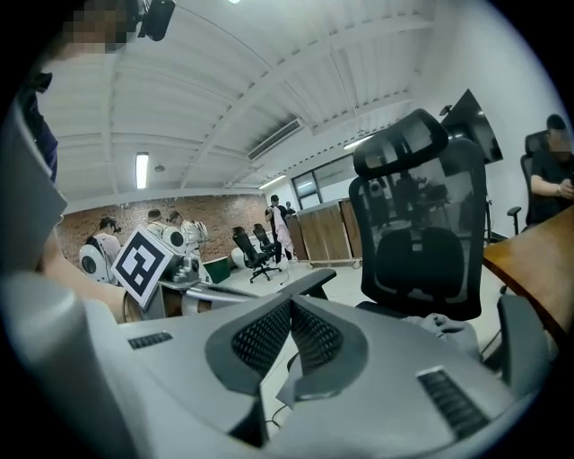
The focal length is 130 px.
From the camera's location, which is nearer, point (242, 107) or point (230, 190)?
point (242, 107)

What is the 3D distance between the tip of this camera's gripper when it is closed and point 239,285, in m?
2.648

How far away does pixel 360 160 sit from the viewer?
0.454 m

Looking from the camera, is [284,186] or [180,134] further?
[284,186]

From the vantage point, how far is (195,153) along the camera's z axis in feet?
7.079

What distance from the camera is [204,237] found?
2.303 metres

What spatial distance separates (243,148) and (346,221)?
2.609 metres

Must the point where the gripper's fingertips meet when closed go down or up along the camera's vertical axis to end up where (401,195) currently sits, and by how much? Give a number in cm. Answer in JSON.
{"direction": "up", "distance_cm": 16.5}

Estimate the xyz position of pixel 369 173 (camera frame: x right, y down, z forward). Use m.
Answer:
(0.302, -0.210, 0.449)

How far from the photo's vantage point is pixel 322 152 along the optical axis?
393.9cm

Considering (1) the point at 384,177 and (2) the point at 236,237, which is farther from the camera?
(2) the point at 236,237

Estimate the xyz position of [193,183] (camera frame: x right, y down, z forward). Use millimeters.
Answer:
(-2615, -1237, 3125)

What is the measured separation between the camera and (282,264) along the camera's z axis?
2842 mm

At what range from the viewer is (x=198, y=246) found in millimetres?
2202

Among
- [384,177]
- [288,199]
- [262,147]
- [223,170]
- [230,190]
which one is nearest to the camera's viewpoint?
[384,177]

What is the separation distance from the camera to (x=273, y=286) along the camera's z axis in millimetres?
2043

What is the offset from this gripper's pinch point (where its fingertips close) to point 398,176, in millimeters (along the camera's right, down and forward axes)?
(382, -234, 266)

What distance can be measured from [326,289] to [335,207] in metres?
1.072

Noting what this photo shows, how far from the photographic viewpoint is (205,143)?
75.13 inches

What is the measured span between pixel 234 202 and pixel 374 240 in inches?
174.16

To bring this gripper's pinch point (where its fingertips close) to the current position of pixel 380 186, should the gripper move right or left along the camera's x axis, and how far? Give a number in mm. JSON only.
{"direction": "right", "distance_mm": 342}

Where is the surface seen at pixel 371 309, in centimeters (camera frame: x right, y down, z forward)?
(34.3, 33.9, 46.3)

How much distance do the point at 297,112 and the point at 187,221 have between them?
2761 millimetres

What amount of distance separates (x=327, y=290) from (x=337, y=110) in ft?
10.338

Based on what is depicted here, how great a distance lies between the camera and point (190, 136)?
1697mm

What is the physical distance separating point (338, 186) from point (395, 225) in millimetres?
4282

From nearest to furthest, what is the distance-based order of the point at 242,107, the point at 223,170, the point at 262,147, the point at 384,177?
1. the point at 384,177
2. the point at 242,107
3. the point at 262,147
4. the point at 223,170
